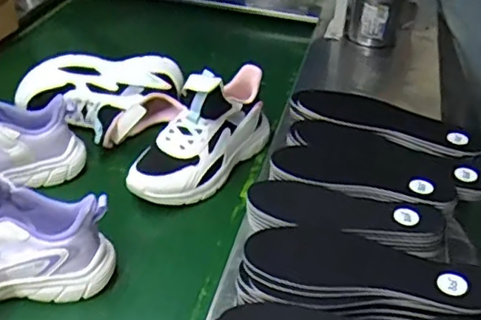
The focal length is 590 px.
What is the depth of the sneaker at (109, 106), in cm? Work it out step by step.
Edges: (14, 101), (183, 106)
Actual size across the line of sight ≈ 24.8 cm
Apparent size = √((183 − 14)² + (106 − 101)²) = 169 px
Distance from the camera = focal length × actual size / apparent size = 590 × 24.8 / 169 = 86.6 cm
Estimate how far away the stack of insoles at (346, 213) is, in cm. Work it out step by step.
Edges: (247, 201), (445, 230)
Actual size across the line of sight ≈ 23.0 cm
Apparent size = √((445 − 247)² + (230 − 201)²) = 200 px
Distance from the camera = focal length × actual size / apparent size = 590 × 23.0 / 200 = 67.8 cm
